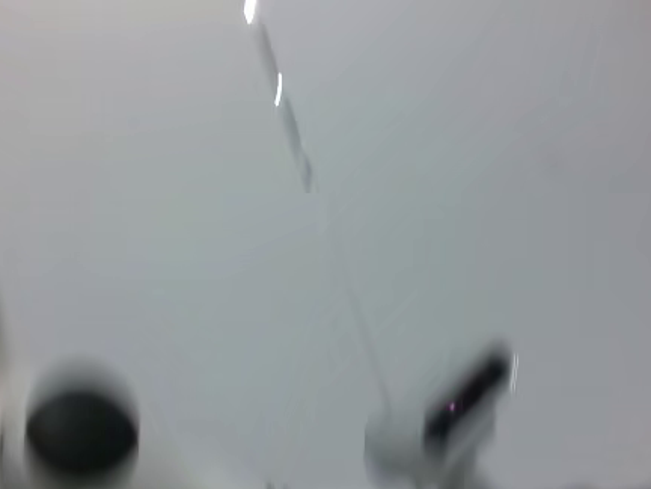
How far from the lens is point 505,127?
0.909 metres

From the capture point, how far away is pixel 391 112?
90.6 centimetres

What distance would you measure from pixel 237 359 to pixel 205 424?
66 millimetres

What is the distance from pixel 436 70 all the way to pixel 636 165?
219mm

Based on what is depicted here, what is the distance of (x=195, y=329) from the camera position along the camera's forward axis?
861 mm

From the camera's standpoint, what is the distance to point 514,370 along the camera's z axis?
86.6 cm

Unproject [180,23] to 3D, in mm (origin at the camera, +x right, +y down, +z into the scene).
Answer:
(-143, -217, 905)

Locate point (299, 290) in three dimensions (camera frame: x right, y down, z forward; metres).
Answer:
(-0.025, 0.044, 0.871)

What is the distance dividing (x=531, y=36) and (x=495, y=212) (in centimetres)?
18.4

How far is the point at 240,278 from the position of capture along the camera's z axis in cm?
87.1

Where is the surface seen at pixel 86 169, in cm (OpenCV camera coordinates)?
(-22.9, -7.1, 88.0)

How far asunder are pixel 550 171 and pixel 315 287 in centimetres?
25.9

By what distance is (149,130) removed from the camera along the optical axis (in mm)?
889

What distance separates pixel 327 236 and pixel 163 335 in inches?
7.19

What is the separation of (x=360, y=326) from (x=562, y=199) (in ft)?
0.773

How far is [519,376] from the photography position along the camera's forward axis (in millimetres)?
866

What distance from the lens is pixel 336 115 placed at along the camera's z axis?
2.961 ft

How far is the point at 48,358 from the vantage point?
0.851 meters
